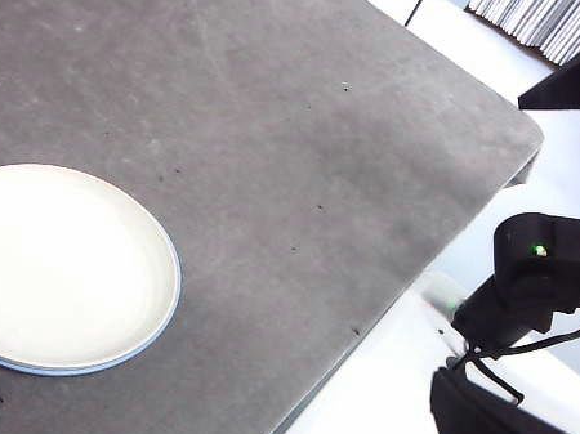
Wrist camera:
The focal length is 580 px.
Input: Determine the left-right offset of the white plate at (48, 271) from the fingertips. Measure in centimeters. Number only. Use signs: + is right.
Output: -14.2
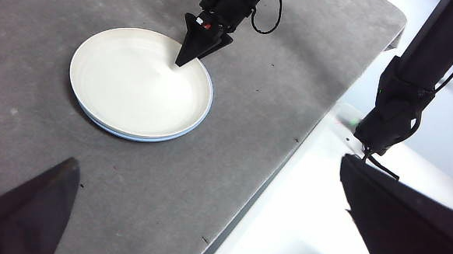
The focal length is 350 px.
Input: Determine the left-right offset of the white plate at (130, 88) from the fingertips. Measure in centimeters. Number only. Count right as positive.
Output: -12.1
